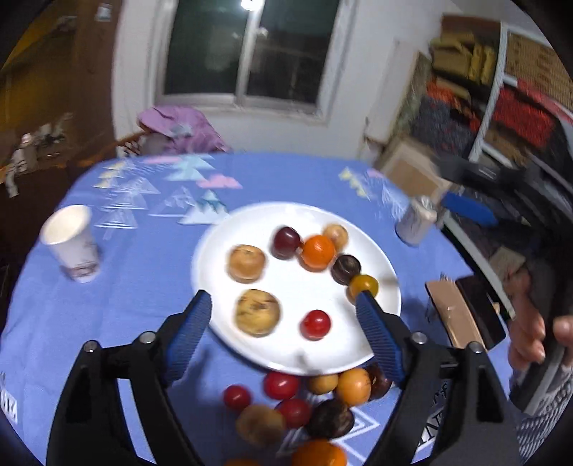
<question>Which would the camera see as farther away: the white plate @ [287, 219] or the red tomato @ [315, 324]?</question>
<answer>The white plate</answer>
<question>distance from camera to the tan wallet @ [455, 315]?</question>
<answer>Approx. 27 cm</answer>
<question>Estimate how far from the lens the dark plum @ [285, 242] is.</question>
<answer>Approx. 28 cm</answer>
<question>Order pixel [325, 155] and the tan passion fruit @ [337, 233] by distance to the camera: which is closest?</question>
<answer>The tan passion fruit @ [337, 233]</answer>
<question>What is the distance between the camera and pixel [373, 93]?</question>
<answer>Approx. 118 cm</answer>
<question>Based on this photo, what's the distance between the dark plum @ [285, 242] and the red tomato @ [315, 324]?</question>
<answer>Approx. 11 cm</answer>
